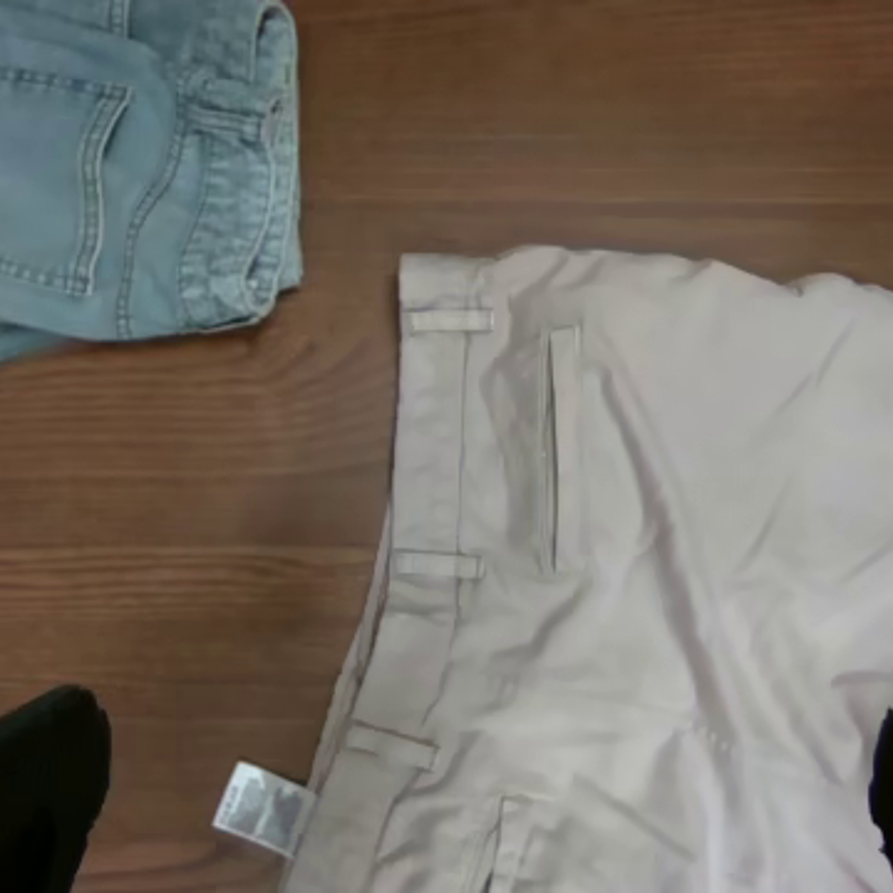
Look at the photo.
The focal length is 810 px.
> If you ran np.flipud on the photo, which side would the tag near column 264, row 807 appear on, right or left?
left
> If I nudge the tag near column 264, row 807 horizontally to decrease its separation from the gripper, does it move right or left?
right
